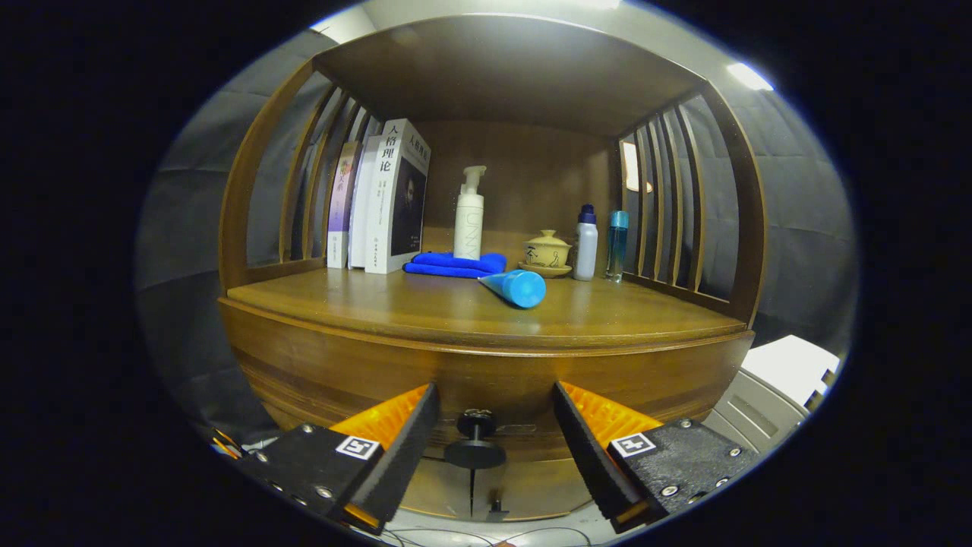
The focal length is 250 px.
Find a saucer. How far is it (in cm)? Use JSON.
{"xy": [551, 272], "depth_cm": 37.0}
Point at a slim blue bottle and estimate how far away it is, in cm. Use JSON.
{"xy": [619, 215], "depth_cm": 37.7}
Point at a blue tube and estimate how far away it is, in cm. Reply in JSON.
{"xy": [518, 286], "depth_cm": 19.9}
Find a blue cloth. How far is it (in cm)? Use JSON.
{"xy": [430, 263], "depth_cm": 34.3}
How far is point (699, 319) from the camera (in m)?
0.173
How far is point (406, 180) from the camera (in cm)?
33.8
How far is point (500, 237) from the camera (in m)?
0.477
